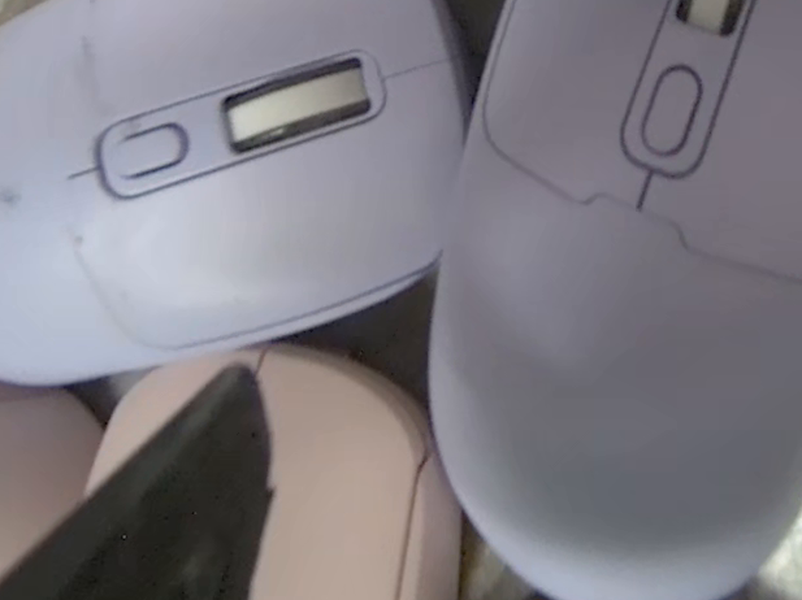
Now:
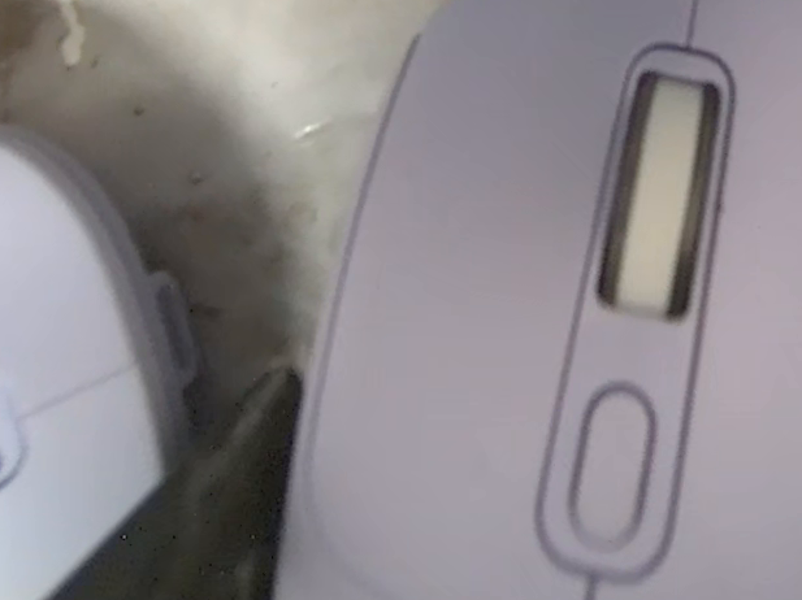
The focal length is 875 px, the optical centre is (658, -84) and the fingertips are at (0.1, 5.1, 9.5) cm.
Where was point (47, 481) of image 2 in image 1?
[398, 120]
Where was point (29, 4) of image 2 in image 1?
out of view
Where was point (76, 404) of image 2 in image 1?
[414, 76]
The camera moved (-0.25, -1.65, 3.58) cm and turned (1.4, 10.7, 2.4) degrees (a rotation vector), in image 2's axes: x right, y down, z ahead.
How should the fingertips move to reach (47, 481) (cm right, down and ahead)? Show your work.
Match in image 1: (398, 120)
Lens distortion: small
Corrected for the turn = (398, 120) rotated by (-1.4, -10.7, -2.4) degrees = (215, 175)
Shift in y = 175 - 481 = -306 px
Pixels from centre = 175 - (-84) = 259 px
Depth = (focal length × move down - pixels from centre × move ahead) / shift = (875 × (-1.65) - 259 × 3.58) / (-306) = (-1443.75 - 927.22) / (-306) = -2370.97 / (-306) = 7.7 cm
Right of the camera ≈ -5.4 cm
Down from the camera ≈ 4.7 cm
From the fingertips = (right, down, depth) - fingertips = (-5.4, 4.7, 7.7) - (0.1, 5.1, 9.5) = (-5.5, -0.4, -1.8) cm
Between the fingers? no
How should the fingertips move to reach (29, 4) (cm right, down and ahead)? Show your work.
Match in image 1: out of view, so can't triangulate
Depth by eye ≈ 10.8 cm
Right of the camera = (x - centre x) × depth / focal length = (29 - 658) × 10.8 / 875 = -7.8 cm
Down from the camera = (y - centre y) × depth / focal length = (4 - (-84)) × 10.8 / 875 = 1.1 cm
From the fingertips = (right, down, depth) - fingertips = (-7.8, 1.1, 10.8) - (0.1, 5.1, 9.5) = (-7.9, -4.0, 1.3) cm
Between the fingers? no
